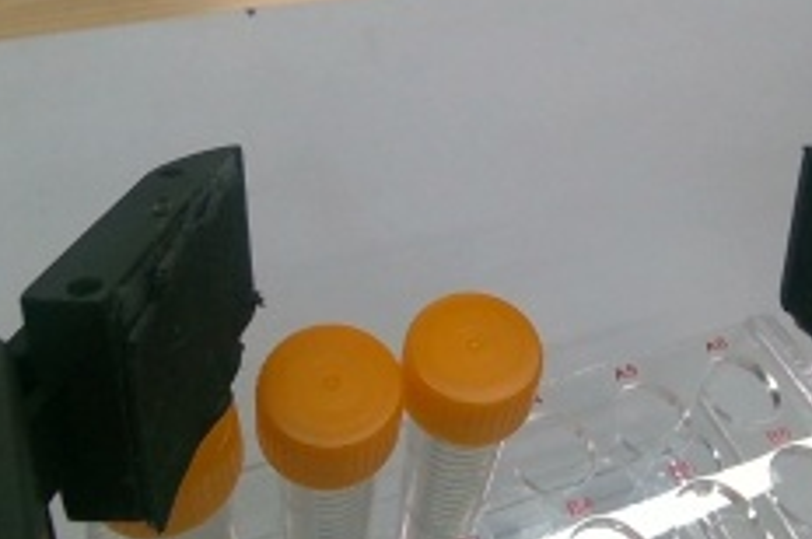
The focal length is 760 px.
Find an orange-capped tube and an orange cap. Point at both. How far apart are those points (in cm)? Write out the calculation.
Orange-capped tube: pixel (330, 372), depth ~ 10.6 cm
Orange cap: pixel (474, 351), depth ~ 11.1 cm
Gap across the image ~ 2.0 cm
Depth gap = 11.1 - 10.6 = 0.5 cm
Total distance = sqrt(gap across the image**2 + depth gap**2) = sqrt(2.0**2 + 0.5**2) = 2.1 cm
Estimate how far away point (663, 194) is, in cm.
31.7
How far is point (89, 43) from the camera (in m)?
0.354
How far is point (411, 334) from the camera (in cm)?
11.3
